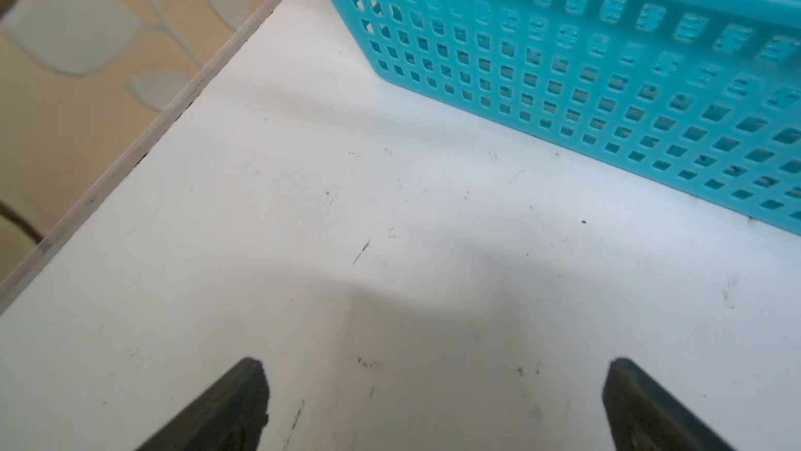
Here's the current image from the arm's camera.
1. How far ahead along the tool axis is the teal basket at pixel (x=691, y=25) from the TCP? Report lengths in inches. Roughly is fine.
2 inches
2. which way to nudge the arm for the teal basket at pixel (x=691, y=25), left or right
Right
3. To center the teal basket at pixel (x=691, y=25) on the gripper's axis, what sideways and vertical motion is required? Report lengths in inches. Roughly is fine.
Right by 3 inches, up by 3 inches
